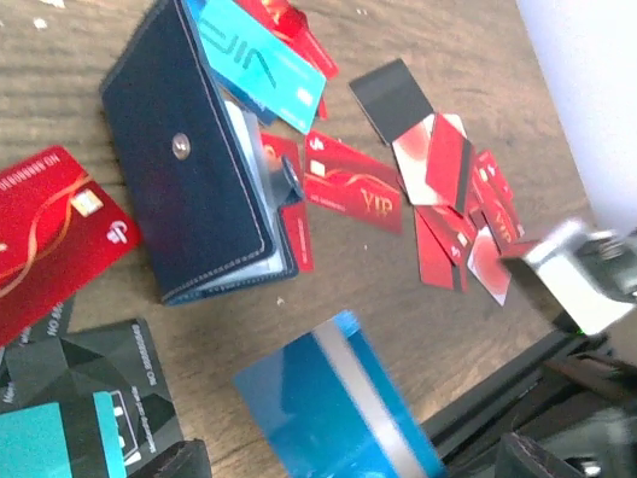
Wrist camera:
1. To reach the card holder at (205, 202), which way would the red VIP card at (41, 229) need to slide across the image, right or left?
right
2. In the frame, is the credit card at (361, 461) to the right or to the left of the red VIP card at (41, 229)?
right
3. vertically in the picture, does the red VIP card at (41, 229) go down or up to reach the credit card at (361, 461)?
down
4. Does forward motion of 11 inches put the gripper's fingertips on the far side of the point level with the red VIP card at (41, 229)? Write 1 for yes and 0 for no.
1
